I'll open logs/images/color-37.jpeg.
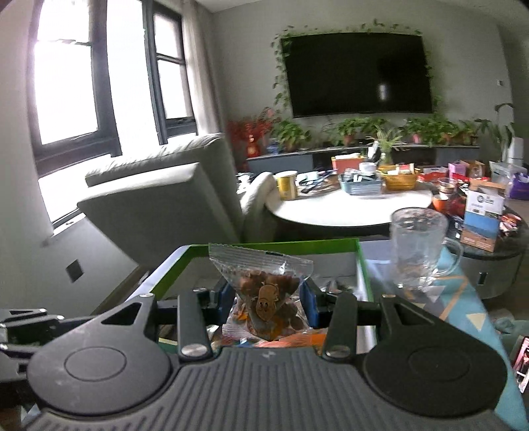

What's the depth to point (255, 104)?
Roughly 2.53m from the viewpoint.

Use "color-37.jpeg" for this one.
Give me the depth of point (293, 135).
The depth is 2.41m.

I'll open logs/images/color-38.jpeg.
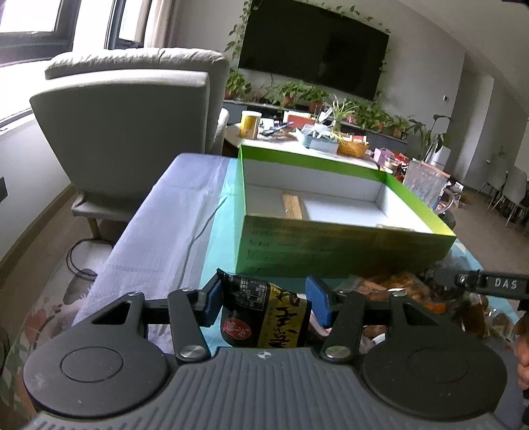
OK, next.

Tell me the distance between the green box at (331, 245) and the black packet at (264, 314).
It's about 0.13m.

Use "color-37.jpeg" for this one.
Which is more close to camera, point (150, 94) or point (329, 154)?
Point (150, 94), I think.

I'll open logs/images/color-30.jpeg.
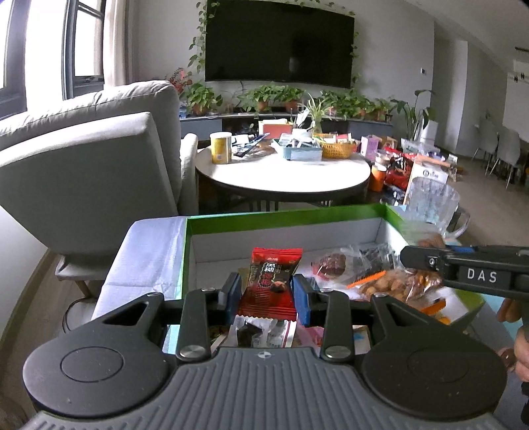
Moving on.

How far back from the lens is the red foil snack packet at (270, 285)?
Close to 0.15m.

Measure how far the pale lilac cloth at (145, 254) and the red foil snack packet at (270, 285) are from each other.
It comes to 0.25m.

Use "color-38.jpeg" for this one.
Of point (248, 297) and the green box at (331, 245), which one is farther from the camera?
The green box at (331, 245), by depth.

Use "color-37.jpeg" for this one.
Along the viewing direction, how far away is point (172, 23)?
Its depth is about 1.86m.

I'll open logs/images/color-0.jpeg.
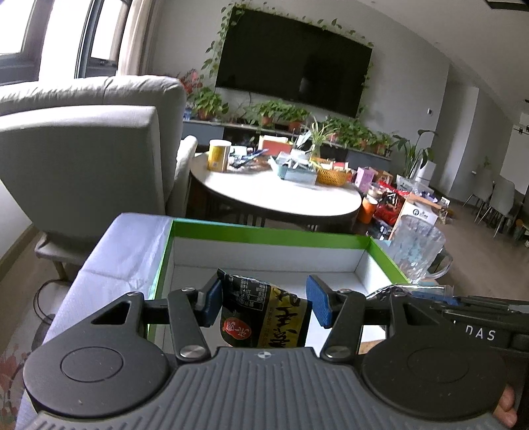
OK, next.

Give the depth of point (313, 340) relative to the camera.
I'd say 0.25m.

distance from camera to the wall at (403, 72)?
Roughly 2.38m from the viewpoint.

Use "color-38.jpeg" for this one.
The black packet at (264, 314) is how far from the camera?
0.13m, roughly.

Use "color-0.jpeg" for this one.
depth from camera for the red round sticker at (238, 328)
About 0.13m.

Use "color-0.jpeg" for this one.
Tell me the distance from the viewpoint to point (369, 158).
I'd say 2.73m.

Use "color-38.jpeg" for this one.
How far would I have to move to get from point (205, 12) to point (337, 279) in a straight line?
~2.85m

